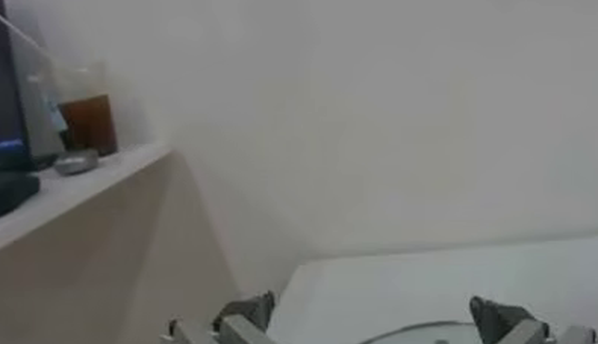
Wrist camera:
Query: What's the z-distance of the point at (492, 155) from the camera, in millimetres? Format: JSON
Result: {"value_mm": 636}
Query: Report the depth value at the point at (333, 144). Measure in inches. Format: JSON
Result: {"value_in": 27.2}
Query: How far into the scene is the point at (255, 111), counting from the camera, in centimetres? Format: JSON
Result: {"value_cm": 71.0}
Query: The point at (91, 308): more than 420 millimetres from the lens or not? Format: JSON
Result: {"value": true}
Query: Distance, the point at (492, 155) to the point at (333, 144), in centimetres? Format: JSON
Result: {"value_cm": 21.5}
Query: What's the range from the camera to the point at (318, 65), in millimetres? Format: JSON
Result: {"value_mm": 669}
